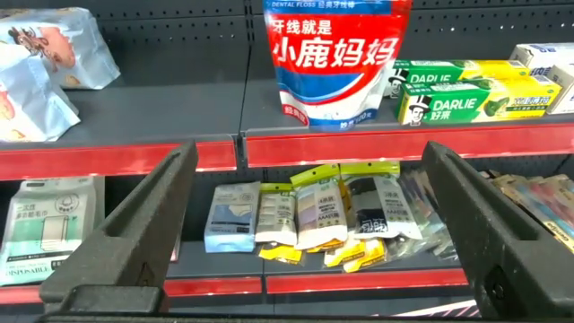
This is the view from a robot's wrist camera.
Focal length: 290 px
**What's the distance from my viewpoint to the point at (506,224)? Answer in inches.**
3.3 inches.

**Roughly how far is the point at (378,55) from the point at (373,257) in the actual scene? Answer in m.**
0.485 meters.

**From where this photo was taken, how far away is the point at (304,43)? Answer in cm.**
30.8 centimeters.

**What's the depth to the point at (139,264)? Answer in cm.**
7.6 centimeters.

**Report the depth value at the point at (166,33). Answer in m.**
0.575 meters.

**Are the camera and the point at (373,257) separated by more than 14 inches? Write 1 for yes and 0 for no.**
1

